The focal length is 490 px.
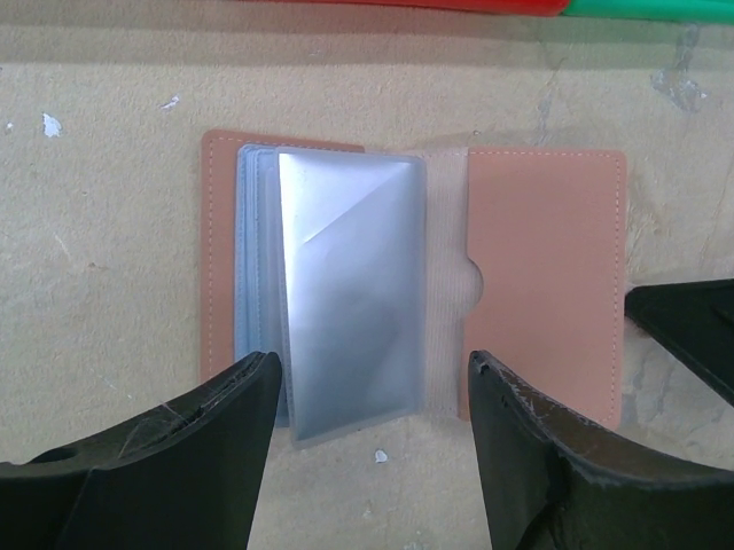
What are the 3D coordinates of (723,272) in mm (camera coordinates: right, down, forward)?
(190, -2, 249)

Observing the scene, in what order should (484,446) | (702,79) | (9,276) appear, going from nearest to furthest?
(484,446) < (9,276) < (702,79)

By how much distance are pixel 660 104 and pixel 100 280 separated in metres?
0.256

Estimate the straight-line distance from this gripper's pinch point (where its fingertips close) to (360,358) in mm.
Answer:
25

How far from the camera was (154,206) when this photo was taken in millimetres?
171

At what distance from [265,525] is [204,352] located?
70 millimetres

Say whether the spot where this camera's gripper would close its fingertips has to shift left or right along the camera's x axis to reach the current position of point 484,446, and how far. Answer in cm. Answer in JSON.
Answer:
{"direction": "right", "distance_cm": 2.8}

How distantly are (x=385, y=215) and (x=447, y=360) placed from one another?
65 mm

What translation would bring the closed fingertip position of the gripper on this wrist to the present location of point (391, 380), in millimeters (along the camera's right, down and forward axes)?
(8, 12, 32)

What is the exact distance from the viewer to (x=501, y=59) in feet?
0.680

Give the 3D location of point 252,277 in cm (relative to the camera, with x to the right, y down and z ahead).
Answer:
(-4.0, 0.1, 17.5)

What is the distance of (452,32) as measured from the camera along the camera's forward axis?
20.1cm

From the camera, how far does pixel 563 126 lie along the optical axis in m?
0.217

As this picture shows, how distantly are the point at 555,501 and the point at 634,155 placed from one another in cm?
21.1

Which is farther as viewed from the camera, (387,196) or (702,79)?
(702,79)

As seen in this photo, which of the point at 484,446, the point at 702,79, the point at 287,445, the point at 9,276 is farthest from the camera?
the point at 702,79

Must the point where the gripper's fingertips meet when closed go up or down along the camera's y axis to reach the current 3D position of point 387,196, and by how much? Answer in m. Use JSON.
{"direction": "up", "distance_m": 0.054}

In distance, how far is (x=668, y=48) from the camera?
233 mm

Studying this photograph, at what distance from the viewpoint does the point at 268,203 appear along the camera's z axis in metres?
0.164

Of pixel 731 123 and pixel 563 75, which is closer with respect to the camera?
pixel 563 75

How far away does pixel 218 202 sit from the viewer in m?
0.177

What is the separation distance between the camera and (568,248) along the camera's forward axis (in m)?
0.178

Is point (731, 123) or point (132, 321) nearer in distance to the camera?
point (132, 321)

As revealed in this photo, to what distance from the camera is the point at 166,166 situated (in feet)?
0.565

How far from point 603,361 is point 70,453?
168 millimetres

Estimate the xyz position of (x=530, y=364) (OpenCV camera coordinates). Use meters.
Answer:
(0.061, 0.034, 0.180)

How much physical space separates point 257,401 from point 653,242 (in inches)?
8.16
